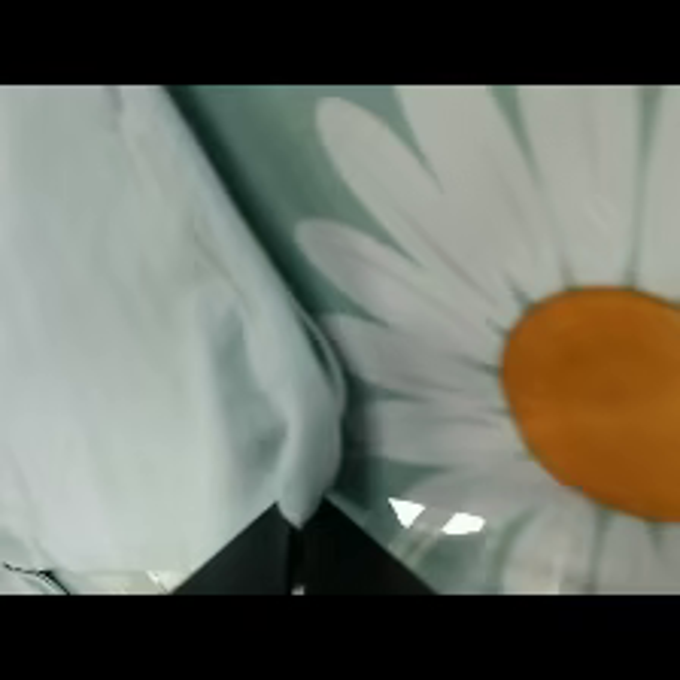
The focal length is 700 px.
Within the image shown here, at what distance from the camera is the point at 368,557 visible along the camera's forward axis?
5.66 inches
